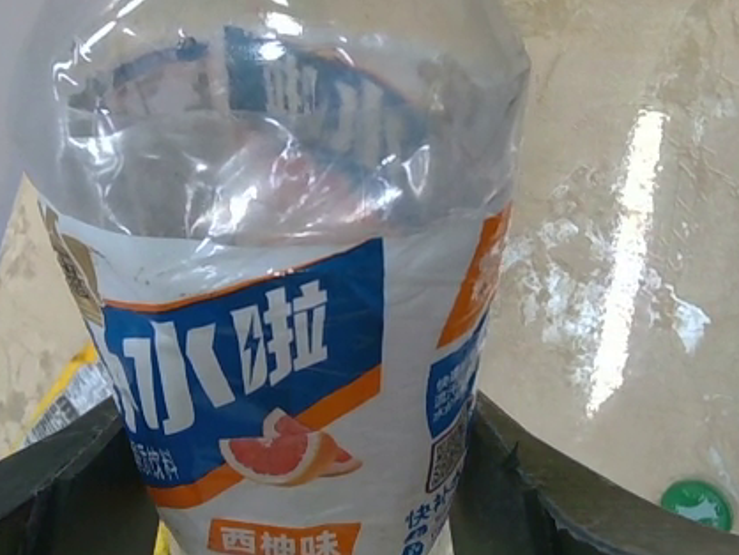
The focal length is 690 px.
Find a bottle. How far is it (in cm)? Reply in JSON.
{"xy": [301, 400], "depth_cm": 8.7}
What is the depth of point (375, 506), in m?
0.102
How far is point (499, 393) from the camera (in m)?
0.373
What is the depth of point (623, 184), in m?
0.368
